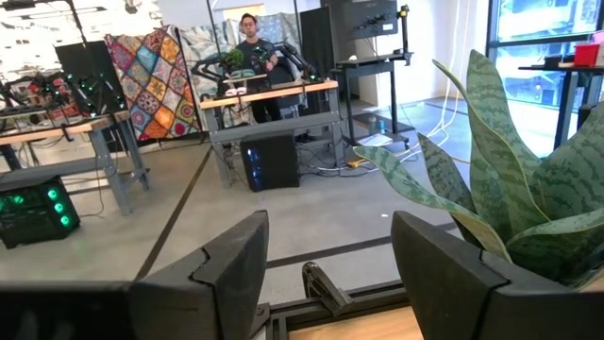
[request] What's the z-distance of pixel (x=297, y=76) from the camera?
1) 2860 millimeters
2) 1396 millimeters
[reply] 1
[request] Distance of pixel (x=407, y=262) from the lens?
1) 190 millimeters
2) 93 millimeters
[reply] 2
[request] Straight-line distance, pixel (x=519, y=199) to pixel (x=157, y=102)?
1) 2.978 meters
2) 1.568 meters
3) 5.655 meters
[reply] 3
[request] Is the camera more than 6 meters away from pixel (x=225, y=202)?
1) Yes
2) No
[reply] 2
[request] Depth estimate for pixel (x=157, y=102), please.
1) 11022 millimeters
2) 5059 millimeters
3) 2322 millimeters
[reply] 2
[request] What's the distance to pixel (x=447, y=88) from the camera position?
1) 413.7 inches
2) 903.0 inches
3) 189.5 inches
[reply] 3
